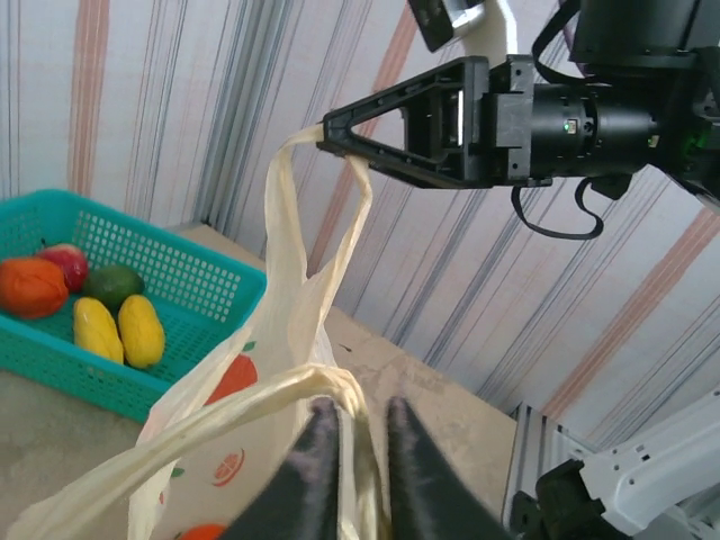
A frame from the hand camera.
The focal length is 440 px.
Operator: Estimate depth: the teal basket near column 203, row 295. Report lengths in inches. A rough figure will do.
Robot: The depth is 26 in.
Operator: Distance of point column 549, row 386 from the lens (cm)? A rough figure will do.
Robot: It's roughly 77 cm from the lens.
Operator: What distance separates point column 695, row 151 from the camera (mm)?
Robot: Close to 251 mm.
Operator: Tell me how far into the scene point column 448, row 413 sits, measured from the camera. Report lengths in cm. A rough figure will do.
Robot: Approximately 70 cm.
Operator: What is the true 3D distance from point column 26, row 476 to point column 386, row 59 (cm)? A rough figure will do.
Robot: Straight line: 72 cm.
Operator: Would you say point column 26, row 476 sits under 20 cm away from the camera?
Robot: no
